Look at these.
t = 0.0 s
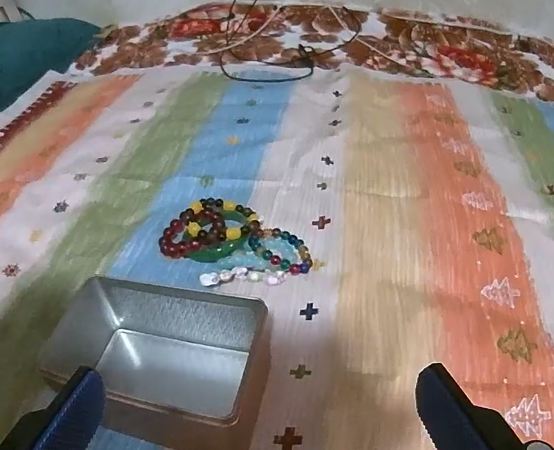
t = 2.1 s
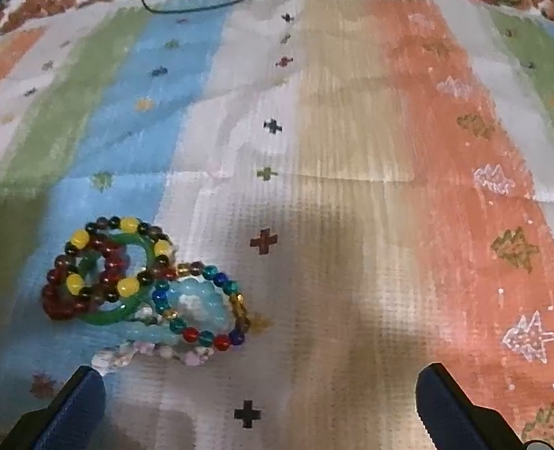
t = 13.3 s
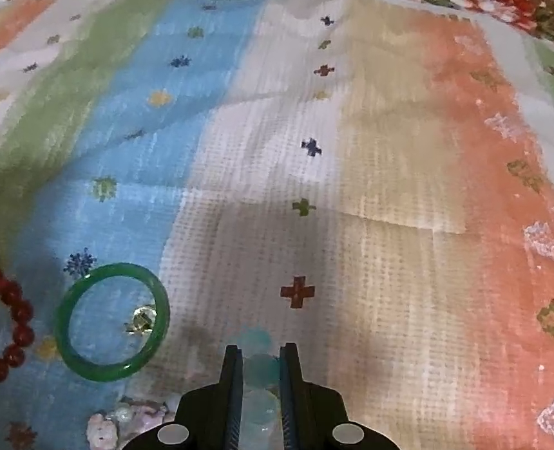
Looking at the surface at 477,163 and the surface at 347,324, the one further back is the surface at 477,163.
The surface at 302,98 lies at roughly 323 millimeters from the camera.
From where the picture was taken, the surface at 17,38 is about 414 millimeters away.
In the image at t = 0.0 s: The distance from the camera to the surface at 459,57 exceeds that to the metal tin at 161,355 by 484 millimeters.
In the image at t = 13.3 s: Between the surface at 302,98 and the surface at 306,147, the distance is 61 millimeters.
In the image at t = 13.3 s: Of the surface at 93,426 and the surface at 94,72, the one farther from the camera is the surface at 94,72.
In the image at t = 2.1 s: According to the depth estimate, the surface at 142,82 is 402 millimeters from the camera.
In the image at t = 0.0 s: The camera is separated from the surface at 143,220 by 428 millimeters.
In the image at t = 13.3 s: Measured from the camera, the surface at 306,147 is 287 millimeters away.
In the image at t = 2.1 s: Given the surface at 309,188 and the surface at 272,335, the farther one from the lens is the surface at 309,188.
